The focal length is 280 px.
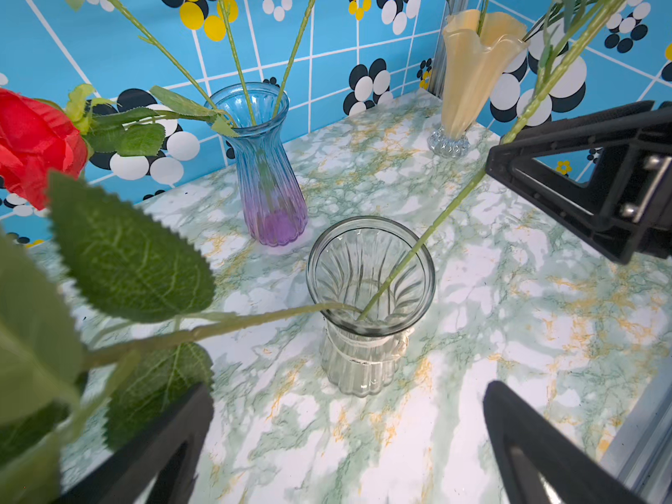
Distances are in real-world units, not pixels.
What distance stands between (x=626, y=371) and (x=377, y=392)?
1.106ft

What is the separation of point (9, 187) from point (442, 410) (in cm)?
43.9

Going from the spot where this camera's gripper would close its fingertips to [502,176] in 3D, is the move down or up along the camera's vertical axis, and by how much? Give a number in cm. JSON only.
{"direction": "up", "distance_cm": 8.8}

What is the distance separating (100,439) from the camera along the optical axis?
0.346 metres

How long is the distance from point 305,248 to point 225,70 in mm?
335

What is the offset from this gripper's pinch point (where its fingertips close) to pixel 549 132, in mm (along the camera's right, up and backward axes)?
(116, 107, -53)

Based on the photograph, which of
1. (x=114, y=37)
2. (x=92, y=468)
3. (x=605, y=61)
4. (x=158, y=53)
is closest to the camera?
(x=92, y=468)

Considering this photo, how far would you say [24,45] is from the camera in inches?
13.91

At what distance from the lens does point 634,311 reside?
16.60 inches

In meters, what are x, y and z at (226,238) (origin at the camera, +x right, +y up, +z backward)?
(-0.196, 0.025, -0.509)

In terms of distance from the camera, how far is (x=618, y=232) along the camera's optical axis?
0.444 feet

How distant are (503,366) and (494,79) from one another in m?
0.449

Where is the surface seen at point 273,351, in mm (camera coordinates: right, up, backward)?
(-85, -128, -399)

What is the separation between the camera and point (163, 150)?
1.742ft

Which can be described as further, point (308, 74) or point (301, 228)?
point (308, 74)

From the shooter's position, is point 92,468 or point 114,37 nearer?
point 92,468

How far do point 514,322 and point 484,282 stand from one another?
67mm

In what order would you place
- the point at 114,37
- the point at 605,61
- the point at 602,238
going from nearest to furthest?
the point at 602,238
the point at 114,37
the point at 605,61

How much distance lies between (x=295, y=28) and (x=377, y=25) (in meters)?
0.202

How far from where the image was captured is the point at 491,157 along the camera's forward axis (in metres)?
0.164

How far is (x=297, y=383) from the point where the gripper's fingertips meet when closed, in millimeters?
305

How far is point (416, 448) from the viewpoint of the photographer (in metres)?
0.337

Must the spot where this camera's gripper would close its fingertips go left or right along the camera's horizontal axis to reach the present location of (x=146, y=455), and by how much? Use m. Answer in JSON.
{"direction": "left", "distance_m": 0.050}

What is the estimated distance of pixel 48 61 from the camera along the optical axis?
374 millimetres

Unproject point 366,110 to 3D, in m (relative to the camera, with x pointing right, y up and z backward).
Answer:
(0.082, 0.357, -0.736)

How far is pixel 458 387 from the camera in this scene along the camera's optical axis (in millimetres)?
371

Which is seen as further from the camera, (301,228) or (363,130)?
(363,130)
